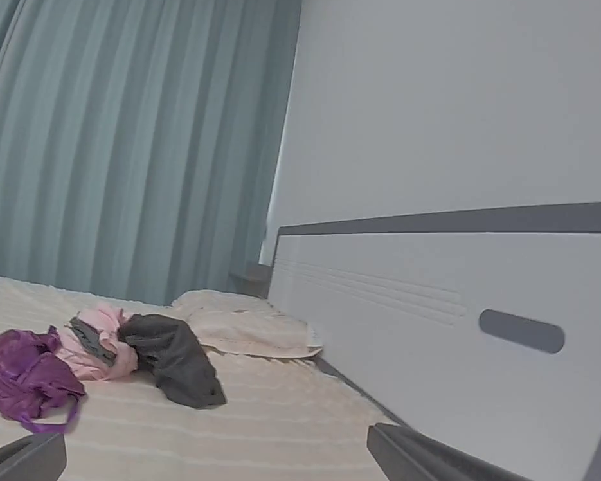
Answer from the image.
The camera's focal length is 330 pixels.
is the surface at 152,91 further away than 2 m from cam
No.
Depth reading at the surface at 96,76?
Around 1.51 m.
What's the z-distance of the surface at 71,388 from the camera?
Around 0.42 m.
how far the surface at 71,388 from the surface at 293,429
Around 0.40 m.
